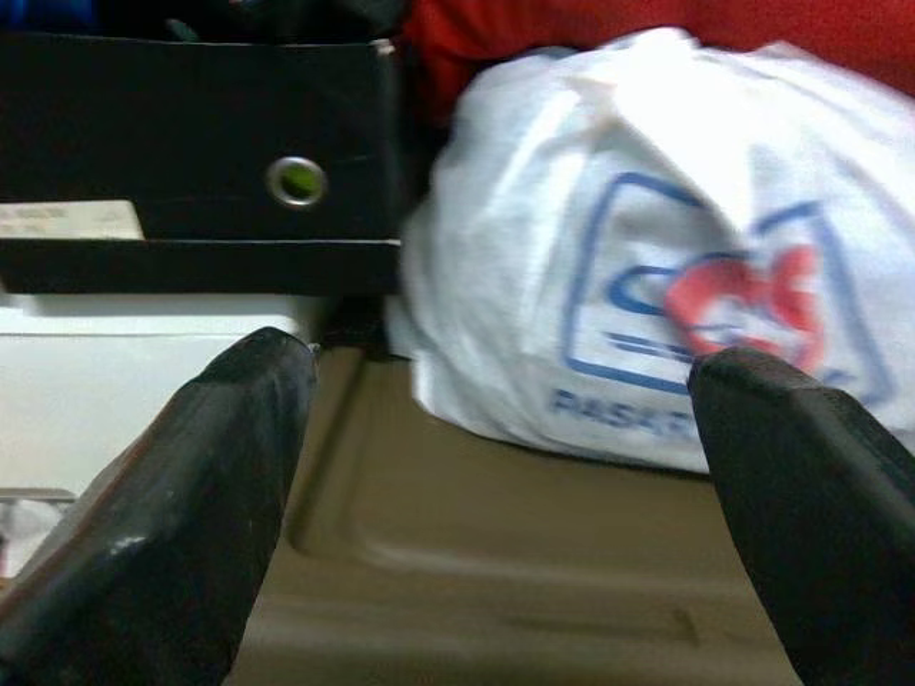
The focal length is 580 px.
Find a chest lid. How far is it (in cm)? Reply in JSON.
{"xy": [502, 556], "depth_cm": 25.1}
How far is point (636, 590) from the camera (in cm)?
24.1
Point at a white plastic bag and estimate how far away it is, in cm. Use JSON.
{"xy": [672, 273], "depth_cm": 26.0}
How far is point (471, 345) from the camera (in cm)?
28.8
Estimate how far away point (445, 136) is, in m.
0.406
